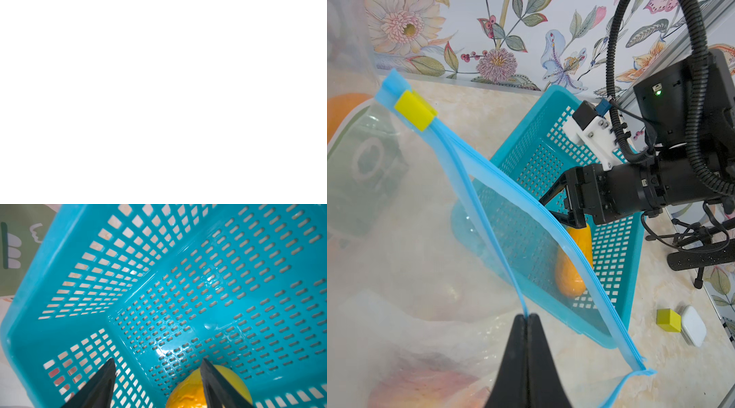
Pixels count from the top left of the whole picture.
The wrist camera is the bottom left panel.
> How do I get my jaws over to the mango at pixel (189, 391)? Need all three directions. (Unit: inches) A rough figure will do. Don't use digits.
right: one inch; down: two inches; forward: zero inches
